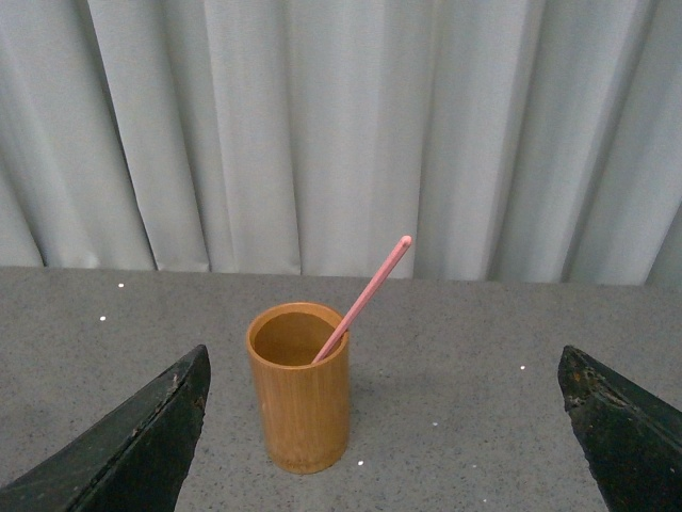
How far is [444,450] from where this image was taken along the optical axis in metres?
0.390

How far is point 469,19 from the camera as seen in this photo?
1.588ft

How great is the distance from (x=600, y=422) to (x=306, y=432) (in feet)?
0.945

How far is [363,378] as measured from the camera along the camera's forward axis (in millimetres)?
464

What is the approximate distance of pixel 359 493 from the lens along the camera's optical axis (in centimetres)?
35.5

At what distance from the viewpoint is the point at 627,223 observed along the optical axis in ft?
1.987

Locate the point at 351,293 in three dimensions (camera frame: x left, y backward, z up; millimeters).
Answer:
(-13, -598, -46)

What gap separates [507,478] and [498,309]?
0.249m

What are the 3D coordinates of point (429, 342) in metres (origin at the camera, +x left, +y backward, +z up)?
(-0.107, -0.513, -0.099)

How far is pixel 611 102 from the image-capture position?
1.693ft

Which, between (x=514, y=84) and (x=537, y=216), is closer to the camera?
(x=514, y=84)

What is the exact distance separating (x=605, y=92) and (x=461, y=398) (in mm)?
404

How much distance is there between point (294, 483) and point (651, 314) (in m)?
0.515

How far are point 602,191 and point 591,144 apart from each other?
0.308 feet

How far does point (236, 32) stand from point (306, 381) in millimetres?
381

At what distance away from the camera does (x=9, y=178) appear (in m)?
0.602

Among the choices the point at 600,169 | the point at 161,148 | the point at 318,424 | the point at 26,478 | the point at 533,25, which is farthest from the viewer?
the point at 600,169

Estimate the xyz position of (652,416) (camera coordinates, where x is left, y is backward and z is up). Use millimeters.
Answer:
(-55, -74, -27)

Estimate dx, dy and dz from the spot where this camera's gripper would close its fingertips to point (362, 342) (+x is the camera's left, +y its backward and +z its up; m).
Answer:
(-0.018, -0.412, -0.076)

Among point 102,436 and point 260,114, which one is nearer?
point 102,436

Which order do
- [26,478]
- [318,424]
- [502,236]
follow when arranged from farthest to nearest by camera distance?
[502,236], [318,424], [26,478]

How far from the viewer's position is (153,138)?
528 mm

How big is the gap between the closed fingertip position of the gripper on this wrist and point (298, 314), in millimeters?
270

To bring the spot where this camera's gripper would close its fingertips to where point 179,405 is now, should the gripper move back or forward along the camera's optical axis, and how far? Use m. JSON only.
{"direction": "back", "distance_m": 0.018}

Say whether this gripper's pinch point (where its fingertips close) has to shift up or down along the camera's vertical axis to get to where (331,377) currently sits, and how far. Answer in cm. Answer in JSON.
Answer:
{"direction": "down", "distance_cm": 6.6}

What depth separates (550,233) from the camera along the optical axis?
0.619 metres

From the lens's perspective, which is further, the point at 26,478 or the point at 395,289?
the point at 395,289
